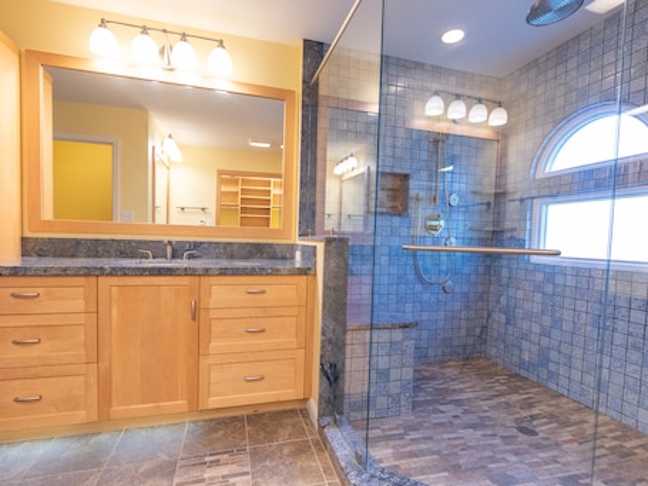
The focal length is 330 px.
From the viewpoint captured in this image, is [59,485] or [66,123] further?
[66,123]

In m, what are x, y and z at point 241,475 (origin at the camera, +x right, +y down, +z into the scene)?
(-0.36, 1.00, 1.40)

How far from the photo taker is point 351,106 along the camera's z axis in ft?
7.59

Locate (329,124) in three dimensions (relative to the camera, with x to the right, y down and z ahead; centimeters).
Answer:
(4, -81, 233)

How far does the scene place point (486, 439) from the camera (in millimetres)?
1705

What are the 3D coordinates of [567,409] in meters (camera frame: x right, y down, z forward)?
(1.48, 1.02, 2.02)

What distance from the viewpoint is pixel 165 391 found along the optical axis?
170 centimetres

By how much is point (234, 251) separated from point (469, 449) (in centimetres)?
176

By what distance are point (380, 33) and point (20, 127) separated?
85.2 inches

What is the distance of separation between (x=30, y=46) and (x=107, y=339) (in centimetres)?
177

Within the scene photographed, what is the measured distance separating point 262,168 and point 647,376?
2532 millimetres

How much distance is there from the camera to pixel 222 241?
88.7 inches

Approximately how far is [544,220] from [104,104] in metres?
2.95

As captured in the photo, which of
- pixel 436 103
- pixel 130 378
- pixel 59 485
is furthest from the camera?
pixel 436 103

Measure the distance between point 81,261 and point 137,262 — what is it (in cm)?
29

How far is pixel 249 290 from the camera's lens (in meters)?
1.79

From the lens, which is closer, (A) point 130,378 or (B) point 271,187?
(A) point 130,378

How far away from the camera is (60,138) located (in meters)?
2.01

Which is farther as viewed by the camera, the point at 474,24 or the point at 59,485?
the point at 474,24

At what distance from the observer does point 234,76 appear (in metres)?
2.27

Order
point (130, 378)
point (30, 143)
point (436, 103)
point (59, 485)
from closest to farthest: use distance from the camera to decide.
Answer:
point (59, 485) → point (130, 378) → point (30, 143) → point (436, 103)

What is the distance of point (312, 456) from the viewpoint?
5.06ft

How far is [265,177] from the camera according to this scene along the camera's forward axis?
7.67 feet
